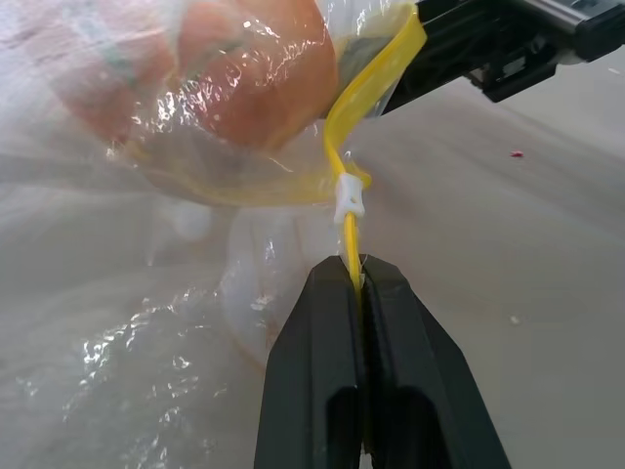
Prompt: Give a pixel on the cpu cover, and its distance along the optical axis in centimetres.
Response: no cpu cover visible

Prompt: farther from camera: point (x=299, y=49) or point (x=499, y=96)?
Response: point (x=499, y=96)

